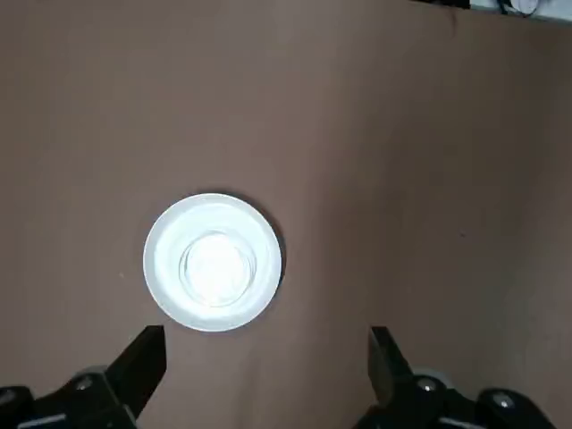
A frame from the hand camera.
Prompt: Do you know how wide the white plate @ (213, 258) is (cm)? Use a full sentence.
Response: Width-wise, the white plate @ (213, 258) comes in at 18.5 cm.

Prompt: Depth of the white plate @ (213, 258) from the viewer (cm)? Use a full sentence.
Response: Looking through the camera, the white plate @ (213, 258) is about 47.3 cm away.

